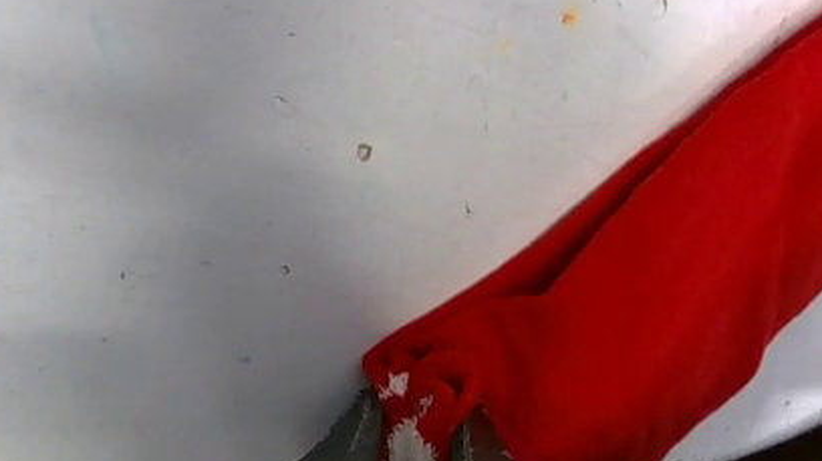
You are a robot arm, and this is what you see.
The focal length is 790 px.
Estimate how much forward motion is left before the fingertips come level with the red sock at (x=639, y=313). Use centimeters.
Approx. 2.4 centimeters.
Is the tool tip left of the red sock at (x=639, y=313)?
Yes
